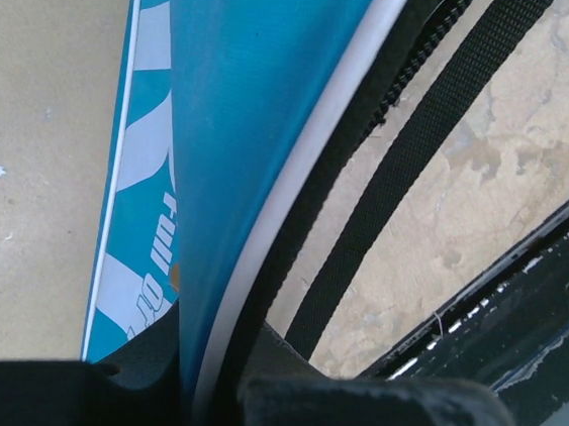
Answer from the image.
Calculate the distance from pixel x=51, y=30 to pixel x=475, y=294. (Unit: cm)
approximately 29.8 centimetres

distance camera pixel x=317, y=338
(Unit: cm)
approximately 27.4 centimetres

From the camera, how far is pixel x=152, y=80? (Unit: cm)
approximately 20.2 centimetres

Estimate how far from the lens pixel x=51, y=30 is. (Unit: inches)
approximately 7.9 inches

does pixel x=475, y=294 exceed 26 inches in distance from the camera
no

